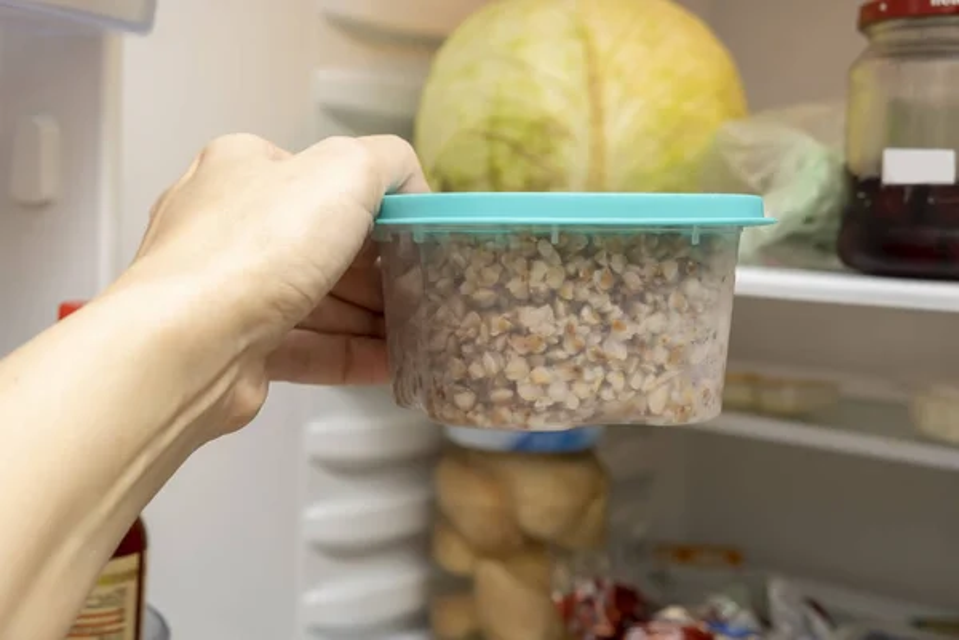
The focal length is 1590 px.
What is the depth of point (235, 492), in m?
0.836
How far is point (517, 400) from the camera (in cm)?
57.2
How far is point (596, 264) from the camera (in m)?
0.567
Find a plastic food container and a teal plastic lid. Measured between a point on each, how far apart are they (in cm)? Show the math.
Plastic food container: at (560, 306), depth ≈ 56.7 cm
Teal plastic lid: at (571, 212), depth ≈ 55.5 cm
Difference across the image ≈ 3.3 cm
Depth difference = 56.7 - 55.5 = 1.2 cm
Distance = sqrt(difference across the image^2 + depth difference^2) = sqrt(3.3^2 + 1.2^2) = 3.5 cm
